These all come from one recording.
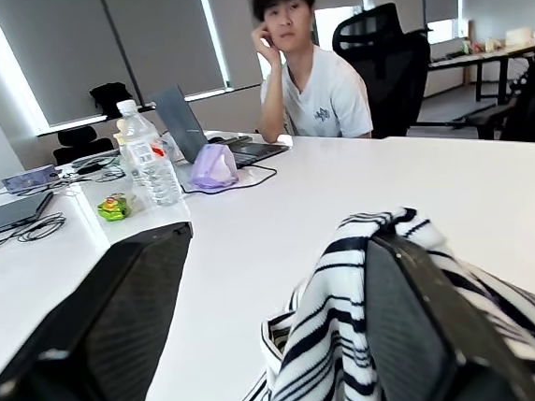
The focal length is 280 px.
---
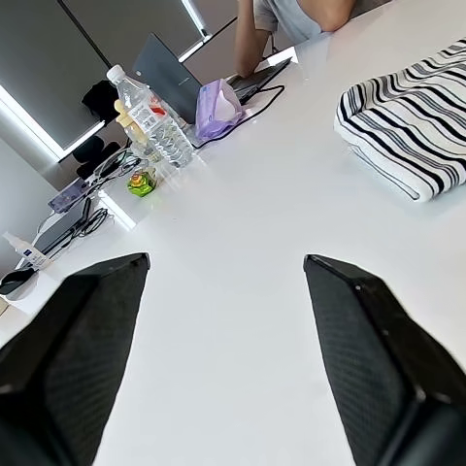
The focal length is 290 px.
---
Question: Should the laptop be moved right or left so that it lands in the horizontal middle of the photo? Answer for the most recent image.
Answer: right

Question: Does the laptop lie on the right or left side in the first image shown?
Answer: left

